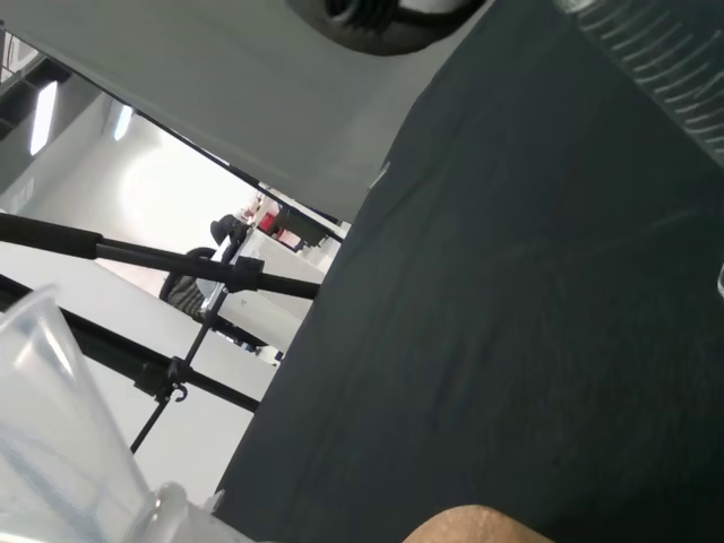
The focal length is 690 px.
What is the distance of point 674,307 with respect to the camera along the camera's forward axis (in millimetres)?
180

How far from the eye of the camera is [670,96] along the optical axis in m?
0.135

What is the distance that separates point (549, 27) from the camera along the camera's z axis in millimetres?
481

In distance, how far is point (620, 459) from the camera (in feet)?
0.542

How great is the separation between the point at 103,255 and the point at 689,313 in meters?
0.686

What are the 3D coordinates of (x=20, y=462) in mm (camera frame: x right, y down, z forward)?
(-52, 29, 106)

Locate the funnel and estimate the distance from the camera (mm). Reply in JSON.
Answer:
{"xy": [51, 451], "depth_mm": 111}

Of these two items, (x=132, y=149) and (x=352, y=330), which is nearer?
(x=352, y=330)

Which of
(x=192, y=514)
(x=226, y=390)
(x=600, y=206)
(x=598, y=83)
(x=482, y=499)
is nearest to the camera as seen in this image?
(x=192, y=514)

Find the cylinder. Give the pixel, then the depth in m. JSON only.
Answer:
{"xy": [663, 55], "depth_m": 0.129}

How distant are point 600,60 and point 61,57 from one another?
2027mm

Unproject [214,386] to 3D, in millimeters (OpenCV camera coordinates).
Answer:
(-222, 168, 1022)

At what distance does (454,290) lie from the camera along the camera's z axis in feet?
1.114

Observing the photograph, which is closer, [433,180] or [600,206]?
[600,206]

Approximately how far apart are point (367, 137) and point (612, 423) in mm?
1768

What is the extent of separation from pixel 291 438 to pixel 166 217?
5186mm

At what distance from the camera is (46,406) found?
11.3cm

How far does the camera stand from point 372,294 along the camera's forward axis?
19.17 inches

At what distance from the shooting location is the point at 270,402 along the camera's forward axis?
0.593m
